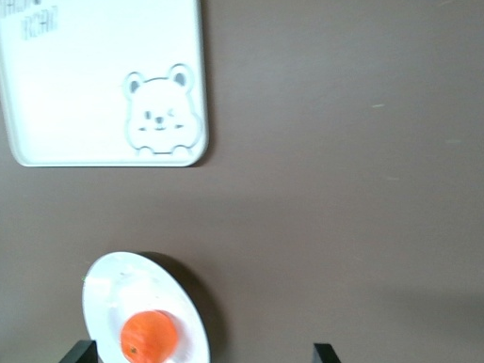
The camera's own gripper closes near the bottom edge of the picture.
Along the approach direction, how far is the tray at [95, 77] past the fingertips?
0.330 m
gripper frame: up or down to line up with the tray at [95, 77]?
Up
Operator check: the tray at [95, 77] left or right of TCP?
Left
